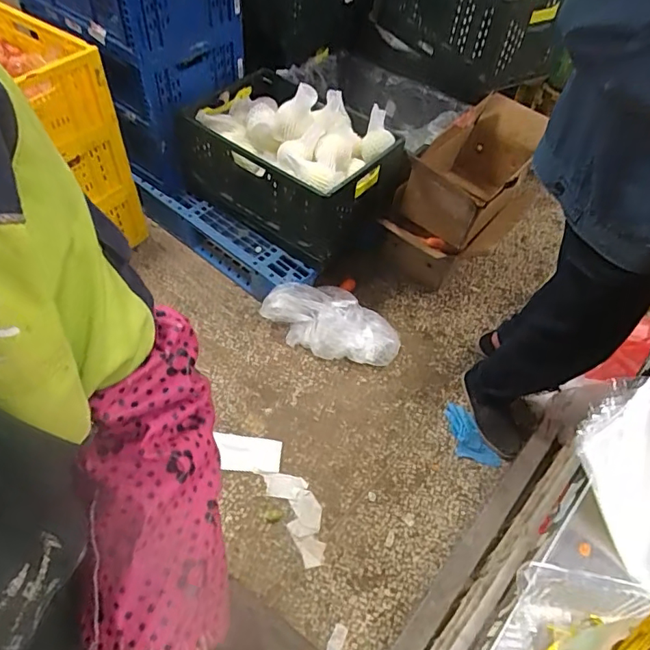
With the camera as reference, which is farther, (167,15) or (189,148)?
(189,148)

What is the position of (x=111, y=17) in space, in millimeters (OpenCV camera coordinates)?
(-552, -798, 1334)

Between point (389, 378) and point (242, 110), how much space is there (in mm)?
952

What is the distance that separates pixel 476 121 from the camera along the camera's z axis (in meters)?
1.645

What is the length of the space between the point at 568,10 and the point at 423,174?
31.93 inches

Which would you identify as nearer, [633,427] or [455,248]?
[633,427]

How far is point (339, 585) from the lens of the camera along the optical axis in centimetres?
122.5

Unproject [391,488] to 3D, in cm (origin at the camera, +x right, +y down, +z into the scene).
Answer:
(17.5, 43.3, 136.7)

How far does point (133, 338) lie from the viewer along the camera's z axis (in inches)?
12.48

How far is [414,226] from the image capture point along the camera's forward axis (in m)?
1.642

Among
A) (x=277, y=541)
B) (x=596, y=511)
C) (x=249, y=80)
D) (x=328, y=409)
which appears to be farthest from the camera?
(x=249, y=80)

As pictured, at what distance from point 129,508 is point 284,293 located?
1.186 meters

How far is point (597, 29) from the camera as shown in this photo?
63.6 cm

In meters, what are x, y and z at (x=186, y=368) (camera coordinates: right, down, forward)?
(-0.103, 0.032, 0.383)

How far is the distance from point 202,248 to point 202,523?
146.9cm

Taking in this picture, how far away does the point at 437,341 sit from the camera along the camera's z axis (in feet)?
5.379

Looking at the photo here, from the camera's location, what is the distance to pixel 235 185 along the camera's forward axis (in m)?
1.584

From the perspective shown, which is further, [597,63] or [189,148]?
[189,148]

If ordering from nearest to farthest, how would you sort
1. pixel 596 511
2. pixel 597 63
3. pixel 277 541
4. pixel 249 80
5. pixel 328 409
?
pixel 596 511 → pixel 597 63 → pixel 277 541 → pixel 328 409 → pixel 249 80

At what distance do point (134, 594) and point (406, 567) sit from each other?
1069 millimetres

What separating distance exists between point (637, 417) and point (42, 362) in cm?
53.6

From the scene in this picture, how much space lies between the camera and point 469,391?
1497 millimetres

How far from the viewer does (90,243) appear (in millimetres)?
252
